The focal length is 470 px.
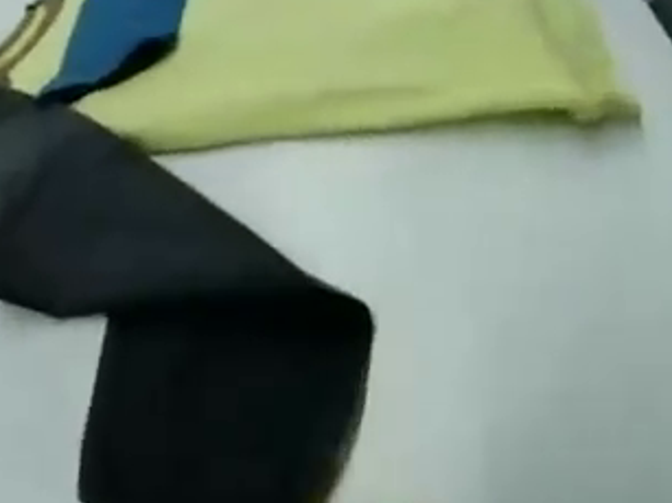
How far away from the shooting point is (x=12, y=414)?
14.6 centimetres

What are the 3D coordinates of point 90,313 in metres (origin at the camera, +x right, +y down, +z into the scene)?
(-0.091, 0.021, 0.155)

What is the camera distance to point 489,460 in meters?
0.113

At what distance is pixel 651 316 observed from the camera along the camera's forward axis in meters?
0.121

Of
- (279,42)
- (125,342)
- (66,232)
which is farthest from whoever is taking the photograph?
(279,42)

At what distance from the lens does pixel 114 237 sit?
0.160 m

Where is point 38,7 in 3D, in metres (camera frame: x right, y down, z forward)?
(-0.267, -0.245, 0.330)

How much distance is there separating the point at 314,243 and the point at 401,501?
85 mm

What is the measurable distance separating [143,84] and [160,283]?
126 millimetres

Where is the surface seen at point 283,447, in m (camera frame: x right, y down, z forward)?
(-0.014, 0.054, 0.120)

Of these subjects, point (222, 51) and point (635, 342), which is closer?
point (635, 342)

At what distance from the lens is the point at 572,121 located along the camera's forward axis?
0.156m

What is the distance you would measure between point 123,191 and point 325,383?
0.109m

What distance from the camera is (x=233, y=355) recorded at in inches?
5.34

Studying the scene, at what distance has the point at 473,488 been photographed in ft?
0.360

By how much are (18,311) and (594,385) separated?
22.1 centimetres

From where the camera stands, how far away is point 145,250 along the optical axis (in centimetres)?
15.3

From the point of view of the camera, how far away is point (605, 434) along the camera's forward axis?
10.9 centimetres

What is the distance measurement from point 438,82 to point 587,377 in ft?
0.389

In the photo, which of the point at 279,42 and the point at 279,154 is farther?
the point at 279,42

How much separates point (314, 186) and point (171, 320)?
0.220ft

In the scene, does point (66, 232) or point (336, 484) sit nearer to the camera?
point (336, 484)

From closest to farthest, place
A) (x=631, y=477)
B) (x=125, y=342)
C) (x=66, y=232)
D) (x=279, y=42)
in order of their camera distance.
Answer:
1. (x=631, y=477)
2. (x=125, y=342)
3. (x=66, y=232)
4. (x=279, y=42)
